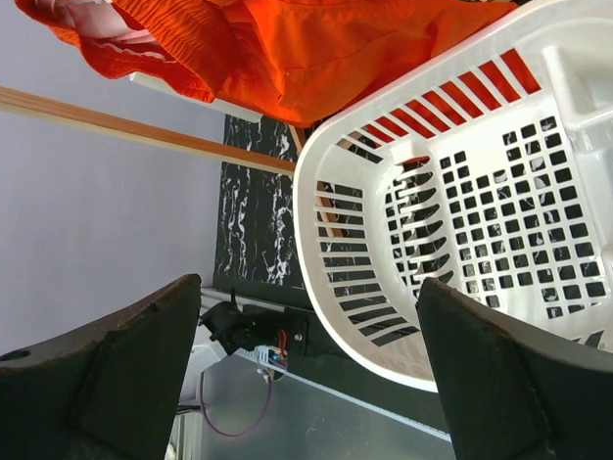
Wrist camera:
Distance of the spot at (348, 72) from the lens?
=> 353 mm
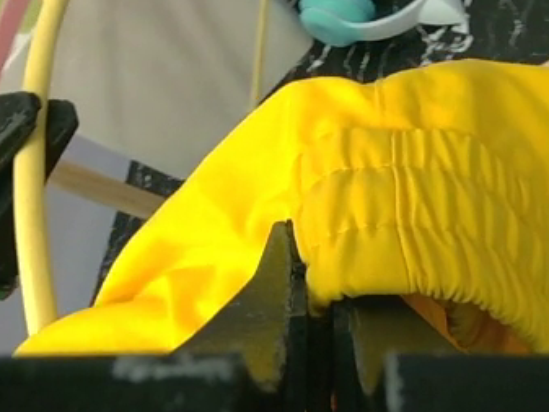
Distance of the spot at (285, 311) from the lens?
=> 96 mm
